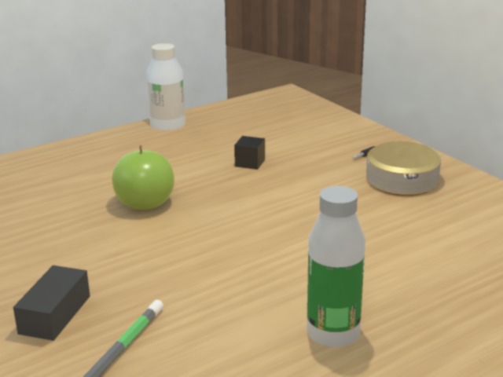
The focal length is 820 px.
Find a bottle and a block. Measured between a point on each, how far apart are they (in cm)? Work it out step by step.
Bottle: at (165, 89), depth ≈ 108.8 cm
Block: at (52, 302), depth ≈ 70.1 cm
Gap in the image plane ≈ 23.8 cm
Depth gap = 108.8 - 70.1 = 38.7 cm
Distance = √(gap in the image plane² + depth gap²) = √(23.8² + 38.7²) = 45.4 cm
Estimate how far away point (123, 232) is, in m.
0.866
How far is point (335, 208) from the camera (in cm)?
63.8
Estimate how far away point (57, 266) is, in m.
0.753
